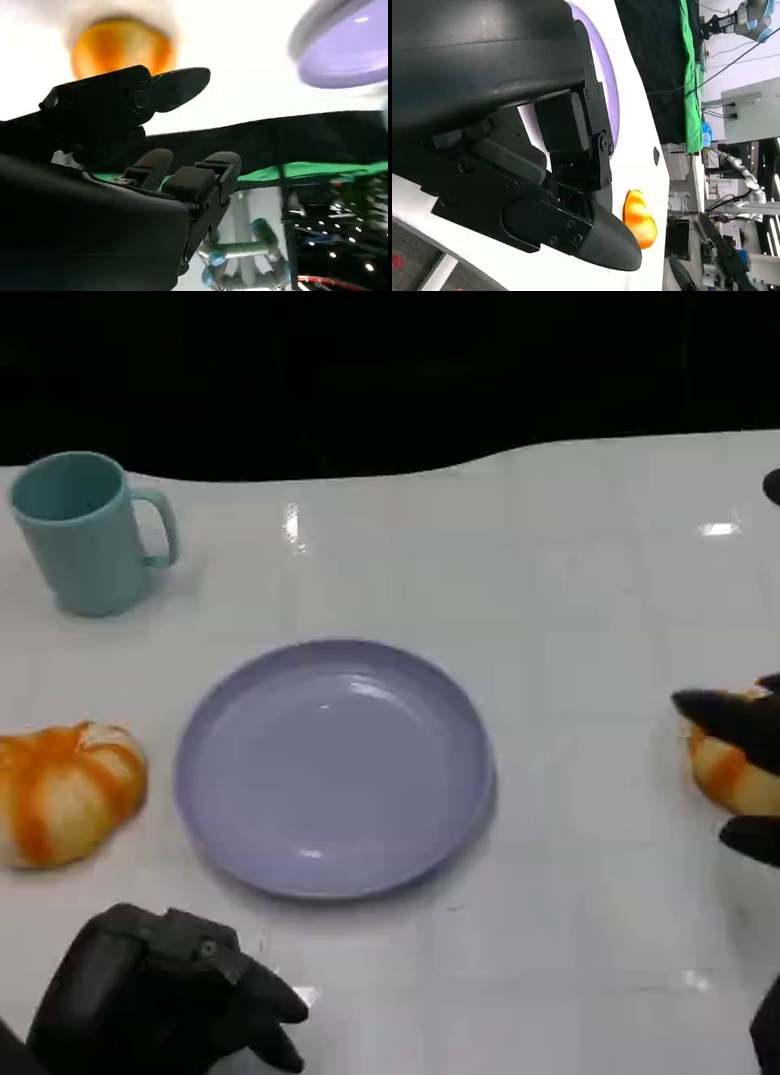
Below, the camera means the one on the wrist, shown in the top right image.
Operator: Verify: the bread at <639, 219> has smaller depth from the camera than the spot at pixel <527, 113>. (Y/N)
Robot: N
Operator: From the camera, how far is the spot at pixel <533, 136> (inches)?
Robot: 8.8 in
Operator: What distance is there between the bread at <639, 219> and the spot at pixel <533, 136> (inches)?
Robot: 10.2 in
